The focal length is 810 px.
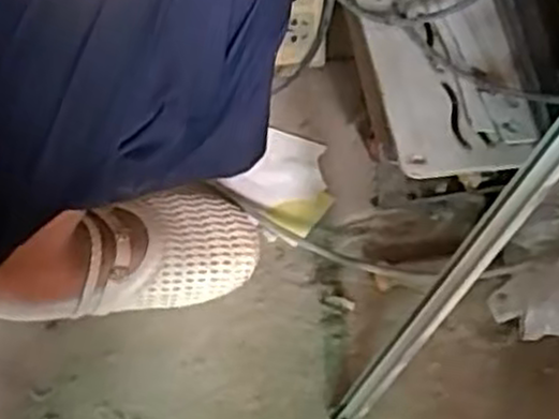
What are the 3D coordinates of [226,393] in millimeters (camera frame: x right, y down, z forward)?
(-43, 151, 681)

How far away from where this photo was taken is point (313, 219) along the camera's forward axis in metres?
0.75

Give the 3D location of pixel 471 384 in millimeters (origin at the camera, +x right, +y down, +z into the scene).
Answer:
(158, 142, 674)

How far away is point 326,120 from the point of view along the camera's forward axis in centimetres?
78.9

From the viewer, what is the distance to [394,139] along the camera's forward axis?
2.171ft

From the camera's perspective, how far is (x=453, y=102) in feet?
2.23

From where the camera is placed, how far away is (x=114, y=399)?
684 millimetres

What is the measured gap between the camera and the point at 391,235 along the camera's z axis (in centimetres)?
74.2

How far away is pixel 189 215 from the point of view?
2.319 ft

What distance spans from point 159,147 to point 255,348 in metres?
0.33

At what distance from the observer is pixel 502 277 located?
2.154 feet

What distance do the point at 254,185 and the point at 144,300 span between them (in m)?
0.15

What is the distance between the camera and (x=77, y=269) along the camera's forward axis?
25.33 inches

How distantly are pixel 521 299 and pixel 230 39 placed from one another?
0.38 metres

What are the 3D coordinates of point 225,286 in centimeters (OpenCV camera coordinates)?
(-4.6, 6.5, 70.2)
